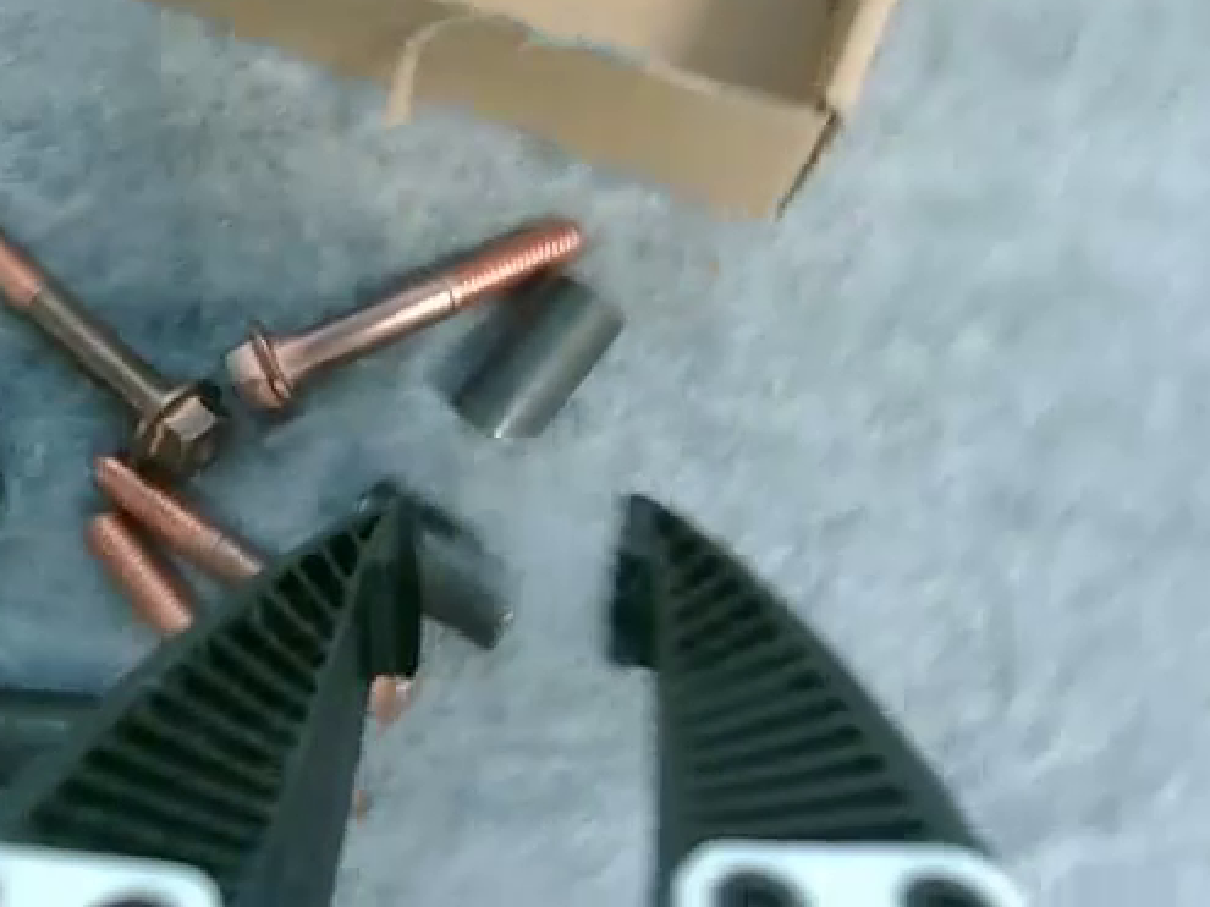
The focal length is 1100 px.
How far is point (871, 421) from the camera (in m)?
0.216
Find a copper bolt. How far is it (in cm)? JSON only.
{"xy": [270, 367], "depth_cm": 20.8}
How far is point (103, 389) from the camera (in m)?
0.216
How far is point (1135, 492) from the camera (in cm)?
21.0
